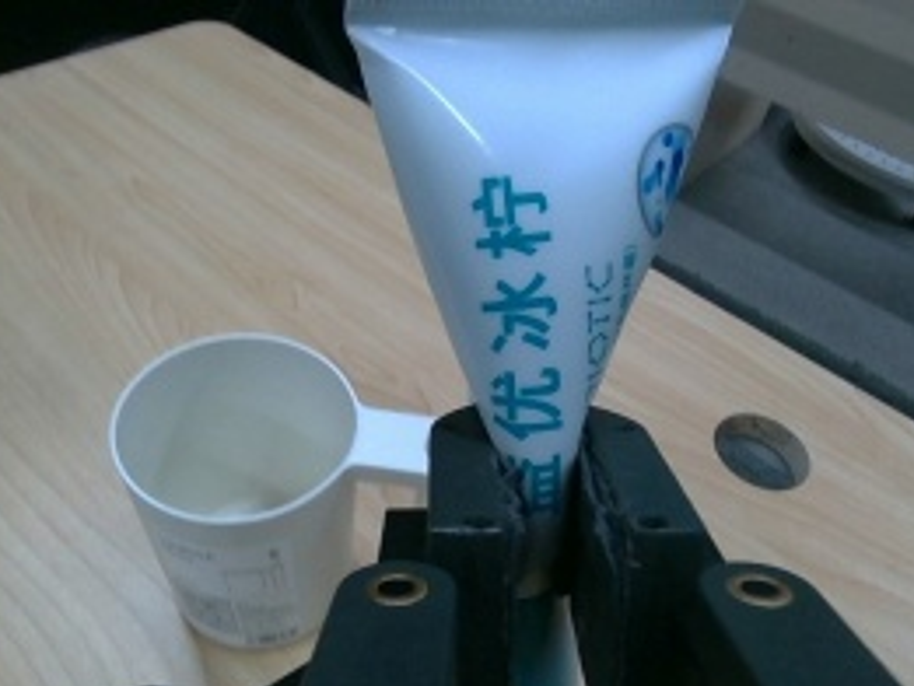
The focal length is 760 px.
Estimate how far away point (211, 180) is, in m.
0.48
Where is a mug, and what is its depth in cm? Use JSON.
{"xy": [229, 470], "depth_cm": 29.8}
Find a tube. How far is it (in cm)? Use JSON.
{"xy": [548, 211], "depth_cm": 7.5}
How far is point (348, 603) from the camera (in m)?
0.07
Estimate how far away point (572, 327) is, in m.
0.08
